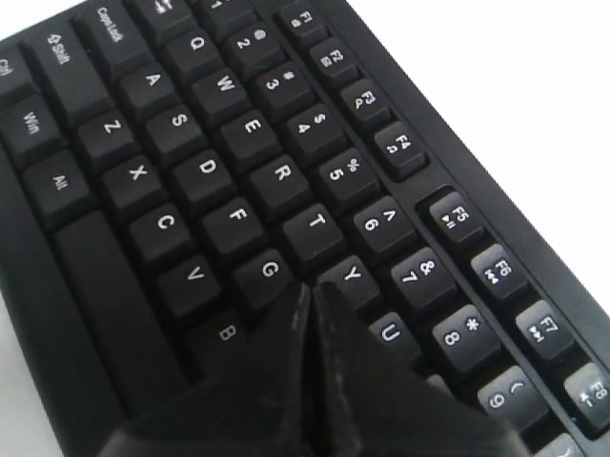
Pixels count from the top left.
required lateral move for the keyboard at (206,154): left
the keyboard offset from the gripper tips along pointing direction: 41 mm
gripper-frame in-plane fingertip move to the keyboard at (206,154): left 31 mm, up 39 mm
